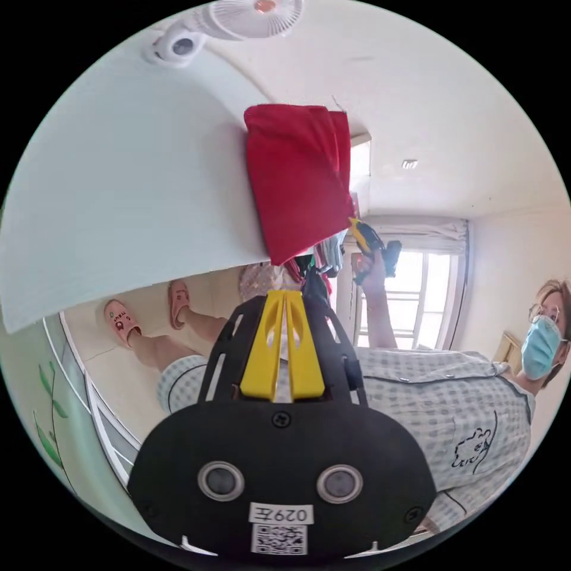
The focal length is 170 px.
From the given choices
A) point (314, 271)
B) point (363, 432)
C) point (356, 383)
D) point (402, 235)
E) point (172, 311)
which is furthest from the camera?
point (402, 235)

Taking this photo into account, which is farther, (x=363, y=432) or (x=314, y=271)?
(x=314, y=271)

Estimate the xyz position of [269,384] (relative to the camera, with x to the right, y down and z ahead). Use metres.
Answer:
(-0.008, 0.039, 0.063)

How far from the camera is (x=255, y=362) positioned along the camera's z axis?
0.072 meters

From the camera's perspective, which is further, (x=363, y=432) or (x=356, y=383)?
(x=356, y=383)

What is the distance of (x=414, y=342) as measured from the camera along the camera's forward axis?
2.605 meters

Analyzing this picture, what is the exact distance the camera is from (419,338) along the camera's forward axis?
258.9 centimetres

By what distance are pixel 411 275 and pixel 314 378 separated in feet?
10.470

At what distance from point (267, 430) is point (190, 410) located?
0.029 m

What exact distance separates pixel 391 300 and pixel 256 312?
323.4 cm

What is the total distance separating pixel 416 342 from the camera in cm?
259.1

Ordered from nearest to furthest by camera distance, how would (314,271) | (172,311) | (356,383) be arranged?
(356,383)
(172,311)
(314,271)

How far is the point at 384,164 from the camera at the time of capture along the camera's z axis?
0.745m

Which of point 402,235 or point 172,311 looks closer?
point 172,311

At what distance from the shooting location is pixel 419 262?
2298 mm

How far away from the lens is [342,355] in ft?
0.251

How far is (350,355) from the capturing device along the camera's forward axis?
0.076 metres

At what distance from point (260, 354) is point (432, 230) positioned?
10.051 ft

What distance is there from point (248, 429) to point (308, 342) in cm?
4.9

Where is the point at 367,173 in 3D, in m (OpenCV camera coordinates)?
(0.504, -0.746, 0.839)

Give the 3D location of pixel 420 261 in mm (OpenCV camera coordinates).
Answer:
(2234, -509, 2285)

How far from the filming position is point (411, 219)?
202.6cm

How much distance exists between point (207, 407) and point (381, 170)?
1.301 metres
